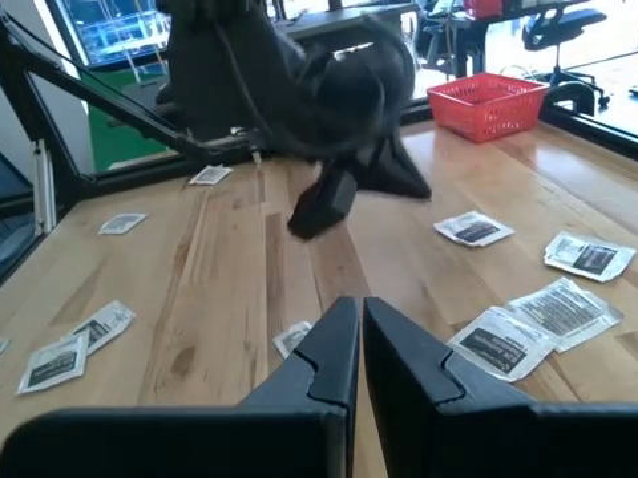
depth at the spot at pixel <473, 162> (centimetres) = 53
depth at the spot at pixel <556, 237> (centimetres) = 37
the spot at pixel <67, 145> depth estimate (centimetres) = 69
